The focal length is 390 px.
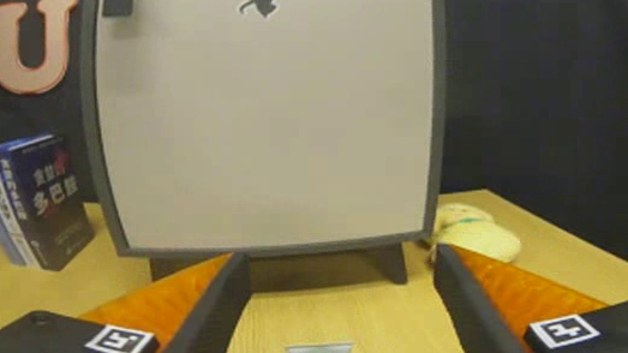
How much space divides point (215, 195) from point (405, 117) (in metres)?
0.24

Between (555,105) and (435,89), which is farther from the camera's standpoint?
(555,105)

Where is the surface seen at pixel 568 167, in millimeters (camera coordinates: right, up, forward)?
(777, 5, 1030)

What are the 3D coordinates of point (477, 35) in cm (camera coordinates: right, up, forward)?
(43.8, 42.3, 92.2)

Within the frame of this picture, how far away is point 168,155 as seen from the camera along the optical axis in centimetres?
42.9

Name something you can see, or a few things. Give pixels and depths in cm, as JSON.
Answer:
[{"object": "cabinet", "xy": [268, 36], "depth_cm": 39.2}]

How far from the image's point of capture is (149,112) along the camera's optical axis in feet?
1.33

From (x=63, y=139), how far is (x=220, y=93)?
41.9 centimetres

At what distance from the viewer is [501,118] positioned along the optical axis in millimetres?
997

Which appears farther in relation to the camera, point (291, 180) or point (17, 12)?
point (17, 12)

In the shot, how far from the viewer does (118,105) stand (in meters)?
0.40

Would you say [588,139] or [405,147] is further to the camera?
[588,139]

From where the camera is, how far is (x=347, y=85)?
0.42 metres

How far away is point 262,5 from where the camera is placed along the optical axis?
379 millimetres

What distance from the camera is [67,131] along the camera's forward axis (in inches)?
33.09

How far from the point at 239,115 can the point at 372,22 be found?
190mm

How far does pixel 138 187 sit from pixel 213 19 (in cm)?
23.8

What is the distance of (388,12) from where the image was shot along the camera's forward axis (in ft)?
1.29
